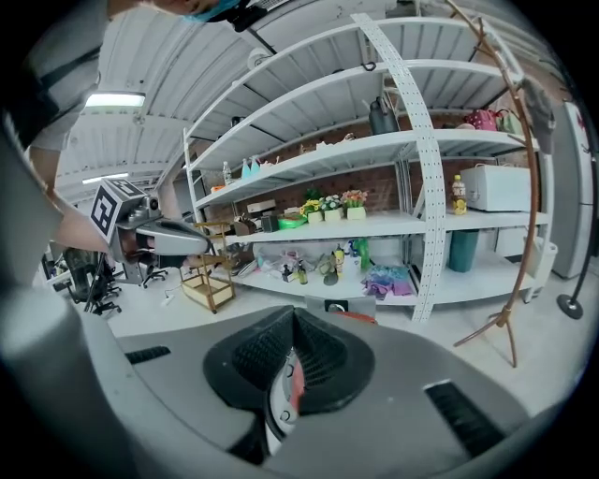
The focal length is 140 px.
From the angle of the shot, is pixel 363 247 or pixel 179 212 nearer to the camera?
pixel 363 247

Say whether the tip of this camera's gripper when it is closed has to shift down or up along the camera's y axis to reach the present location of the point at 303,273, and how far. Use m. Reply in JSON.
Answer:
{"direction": "down", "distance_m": 0.209}

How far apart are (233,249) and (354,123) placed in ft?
5.722

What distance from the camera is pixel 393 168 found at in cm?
101.5

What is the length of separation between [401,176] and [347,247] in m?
0.761

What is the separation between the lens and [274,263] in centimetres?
137.1

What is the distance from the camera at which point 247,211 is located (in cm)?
189.9

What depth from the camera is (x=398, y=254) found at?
115.1cm

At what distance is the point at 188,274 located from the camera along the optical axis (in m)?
2.178

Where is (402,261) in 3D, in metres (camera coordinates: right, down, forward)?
(0.960, 0.208, 1.088)

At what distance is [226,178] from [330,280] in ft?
3.819

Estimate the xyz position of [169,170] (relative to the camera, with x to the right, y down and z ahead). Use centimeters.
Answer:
(-353.8, -190.8, 300.4)

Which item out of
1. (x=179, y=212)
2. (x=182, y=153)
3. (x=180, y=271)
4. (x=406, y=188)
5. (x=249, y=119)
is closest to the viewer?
(x=249, y=119)

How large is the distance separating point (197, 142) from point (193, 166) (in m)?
1.630

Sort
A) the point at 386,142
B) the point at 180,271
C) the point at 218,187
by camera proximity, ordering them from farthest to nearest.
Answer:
the point at 180,271
the point at 218,187
the point at 386,142

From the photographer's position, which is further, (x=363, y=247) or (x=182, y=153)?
(x=182, y=153)

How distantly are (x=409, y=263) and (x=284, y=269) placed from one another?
1.124 m

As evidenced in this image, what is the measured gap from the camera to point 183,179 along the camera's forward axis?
179.3cm

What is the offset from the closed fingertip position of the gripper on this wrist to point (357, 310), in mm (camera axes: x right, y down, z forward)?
(231, 208, 355)

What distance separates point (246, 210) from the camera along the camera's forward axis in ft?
6.224

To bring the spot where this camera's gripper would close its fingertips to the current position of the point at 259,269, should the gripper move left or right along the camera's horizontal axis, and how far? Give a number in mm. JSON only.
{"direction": "left", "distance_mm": 367}

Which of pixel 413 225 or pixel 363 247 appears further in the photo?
pixel 363 247

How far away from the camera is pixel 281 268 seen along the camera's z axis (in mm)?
1199

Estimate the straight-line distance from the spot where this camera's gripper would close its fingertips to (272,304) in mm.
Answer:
1188

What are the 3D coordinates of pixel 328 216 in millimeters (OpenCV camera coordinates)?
(234, -156, 1001)

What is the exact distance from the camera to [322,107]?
0.777 meters

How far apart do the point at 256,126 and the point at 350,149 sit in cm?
77.9
